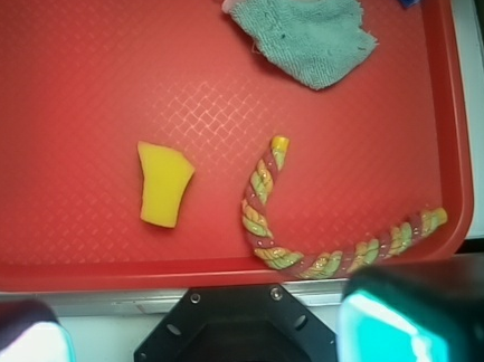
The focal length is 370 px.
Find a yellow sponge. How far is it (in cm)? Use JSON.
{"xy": [165, 183], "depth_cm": 27.6}
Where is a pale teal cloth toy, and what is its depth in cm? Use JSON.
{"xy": [313, 37], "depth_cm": 26.7}
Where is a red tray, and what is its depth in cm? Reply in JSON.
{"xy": [39, 87], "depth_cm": 28.7}
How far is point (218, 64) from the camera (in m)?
0.292
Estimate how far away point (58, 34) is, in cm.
29.0
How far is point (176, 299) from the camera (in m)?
0.274
